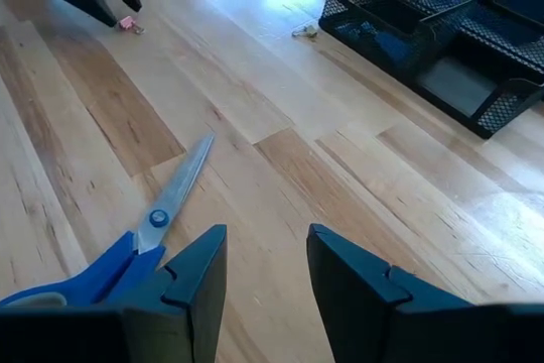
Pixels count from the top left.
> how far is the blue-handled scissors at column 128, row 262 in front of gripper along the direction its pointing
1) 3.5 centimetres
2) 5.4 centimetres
2
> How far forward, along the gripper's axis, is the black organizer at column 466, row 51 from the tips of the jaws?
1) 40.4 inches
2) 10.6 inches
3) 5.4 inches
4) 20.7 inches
2
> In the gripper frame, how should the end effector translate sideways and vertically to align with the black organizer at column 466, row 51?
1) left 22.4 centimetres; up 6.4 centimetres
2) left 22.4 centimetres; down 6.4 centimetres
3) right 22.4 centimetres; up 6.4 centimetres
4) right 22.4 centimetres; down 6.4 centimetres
3
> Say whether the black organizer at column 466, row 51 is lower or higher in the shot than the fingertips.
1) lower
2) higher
2
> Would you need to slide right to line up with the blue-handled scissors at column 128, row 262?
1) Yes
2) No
2
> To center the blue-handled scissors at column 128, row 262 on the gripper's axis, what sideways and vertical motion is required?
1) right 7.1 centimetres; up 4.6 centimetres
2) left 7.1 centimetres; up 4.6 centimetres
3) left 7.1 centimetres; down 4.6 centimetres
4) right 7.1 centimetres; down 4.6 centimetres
3
